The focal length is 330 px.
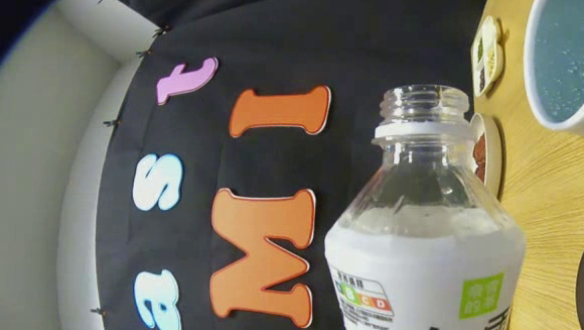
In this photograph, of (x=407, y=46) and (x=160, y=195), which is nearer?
(x=407, y=46)

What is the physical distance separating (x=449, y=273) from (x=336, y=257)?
0.098ft

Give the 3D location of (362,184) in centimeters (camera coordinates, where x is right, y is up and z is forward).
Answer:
(16.5, -5.1, 75.7)

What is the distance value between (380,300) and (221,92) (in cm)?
108.1

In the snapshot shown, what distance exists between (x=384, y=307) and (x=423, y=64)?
892 millimetres

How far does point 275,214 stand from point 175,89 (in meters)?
0.767

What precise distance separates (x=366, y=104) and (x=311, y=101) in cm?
15.2

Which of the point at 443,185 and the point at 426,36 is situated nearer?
the point at 443,185

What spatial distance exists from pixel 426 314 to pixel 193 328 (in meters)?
0.979

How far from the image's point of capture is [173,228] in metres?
0.964

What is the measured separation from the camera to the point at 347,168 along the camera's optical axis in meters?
0.786

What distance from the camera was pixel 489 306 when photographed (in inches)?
2.53

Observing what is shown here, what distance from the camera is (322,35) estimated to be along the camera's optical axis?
99.4 cm

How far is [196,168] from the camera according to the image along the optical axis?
3.250 feet

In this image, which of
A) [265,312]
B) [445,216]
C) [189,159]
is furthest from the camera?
[189,159]

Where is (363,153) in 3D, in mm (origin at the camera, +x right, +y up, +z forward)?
(170, 31, 784)

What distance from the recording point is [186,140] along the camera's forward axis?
105.5cm

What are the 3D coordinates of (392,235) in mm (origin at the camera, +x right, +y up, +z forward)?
(23, -19, 73)

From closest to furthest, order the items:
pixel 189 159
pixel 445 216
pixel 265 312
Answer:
1. pixel 445 216
2. pixel 265 312
3. pixel 189 159

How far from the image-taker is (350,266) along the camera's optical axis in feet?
0.253

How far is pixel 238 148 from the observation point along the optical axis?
0.942 m

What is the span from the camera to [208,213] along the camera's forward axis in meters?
0.915

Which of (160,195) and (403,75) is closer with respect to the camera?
(403,75)
